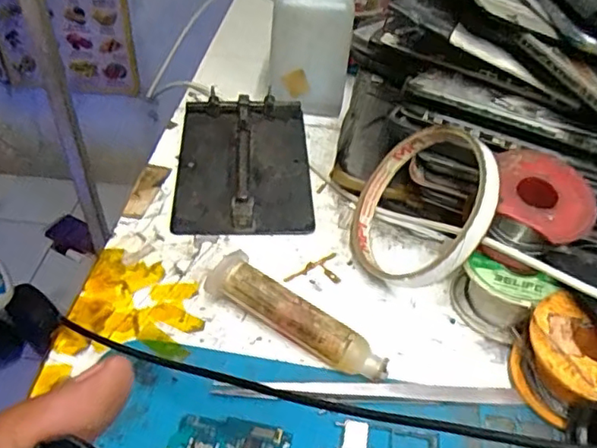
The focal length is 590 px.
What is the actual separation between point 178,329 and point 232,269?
0.037 m

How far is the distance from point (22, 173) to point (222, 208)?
1668mm

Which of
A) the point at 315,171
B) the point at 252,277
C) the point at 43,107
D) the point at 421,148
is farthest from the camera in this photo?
the point at 43,107

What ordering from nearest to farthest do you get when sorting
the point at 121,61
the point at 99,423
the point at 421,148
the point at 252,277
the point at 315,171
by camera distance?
the point at 99,423, the point at 252,277, the point at 421,148, the point at 315,171, the point at 121,61

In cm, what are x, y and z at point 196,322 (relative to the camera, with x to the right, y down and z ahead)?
(-4.8, 4.6, 27.7)

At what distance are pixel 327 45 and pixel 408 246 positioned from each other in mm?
149

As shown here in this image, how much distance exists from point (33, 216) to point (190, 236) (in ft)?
5.107

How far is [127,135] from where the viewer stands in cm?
170.2

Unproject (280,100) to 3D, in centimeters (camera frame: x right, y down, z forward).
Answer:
(-1.2, -8.4, 40.0)

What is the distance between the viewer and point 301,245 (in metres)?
0.319

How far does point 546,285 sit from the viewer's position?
267mm

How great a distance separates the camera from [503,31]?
0.319 metres

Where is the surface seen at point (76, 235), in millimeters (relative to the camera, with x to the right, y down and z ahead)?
(-613, 30, 1612)

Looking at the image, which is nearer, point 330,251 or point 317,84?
point 330,251

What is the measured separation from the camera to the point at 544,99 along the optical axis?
32.8cm

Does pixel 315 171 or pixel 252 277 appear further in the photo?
pixel 315 171

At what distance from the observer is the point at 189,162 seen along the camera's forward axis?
36.2 cm

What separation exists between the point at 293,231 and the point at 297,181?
0.042 meters

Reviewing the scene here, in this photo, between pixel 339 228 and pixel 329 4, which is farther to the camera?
pixel 329 4

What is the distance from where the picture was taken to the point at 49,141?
1731mm

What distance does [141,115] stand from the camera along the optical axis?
5.517ft

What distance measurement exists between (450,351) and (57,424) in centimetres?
19.3

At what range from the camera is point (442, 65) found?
360mm
